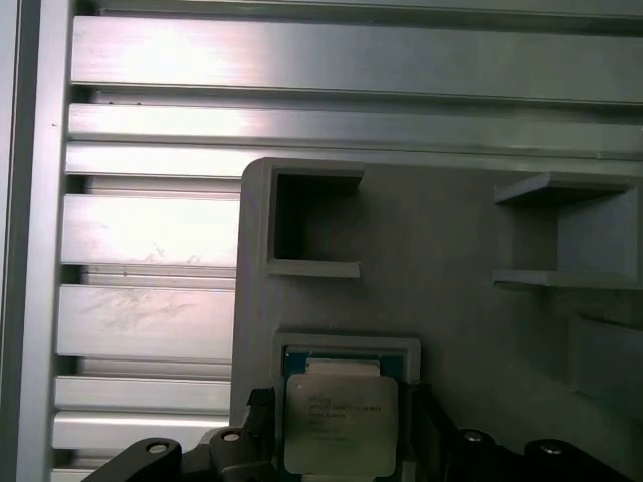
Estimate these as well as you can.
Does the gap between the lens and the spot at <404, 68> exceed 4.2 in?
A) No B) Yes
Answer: B)
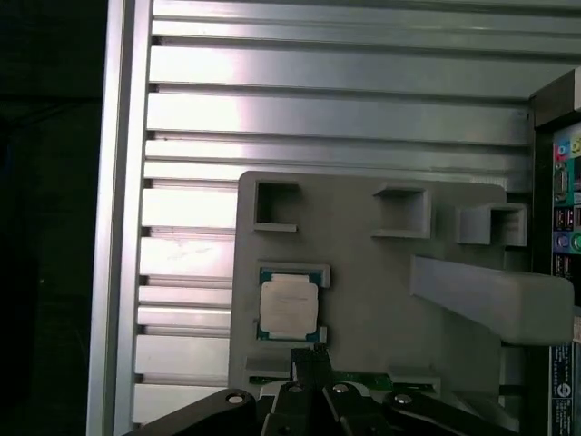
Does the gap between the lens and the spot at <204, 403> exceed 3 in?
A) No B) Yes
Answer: B)
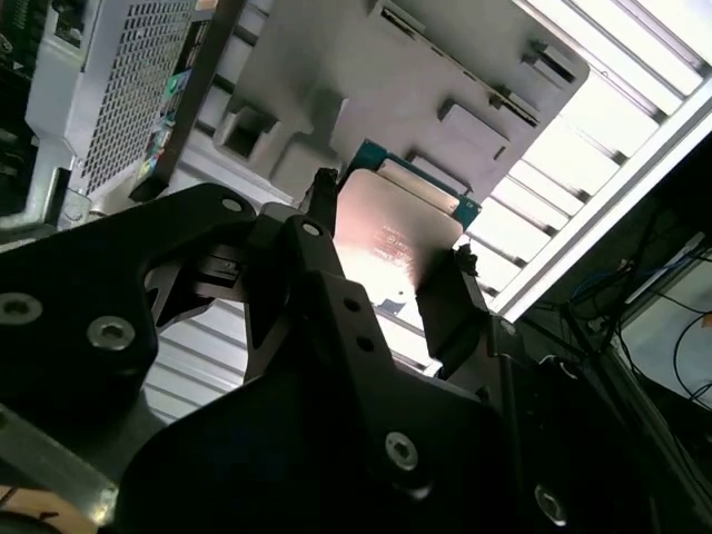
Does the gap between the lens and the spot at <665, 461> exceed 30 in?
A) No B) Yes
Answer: B)
